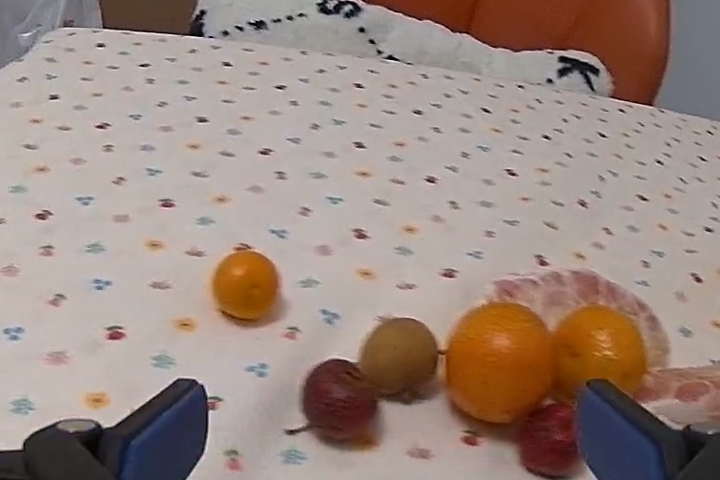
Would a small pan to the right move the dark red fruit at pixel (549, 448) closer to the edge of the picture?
no

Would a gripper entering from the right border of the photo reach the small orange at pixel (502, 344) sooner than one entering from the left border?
yes

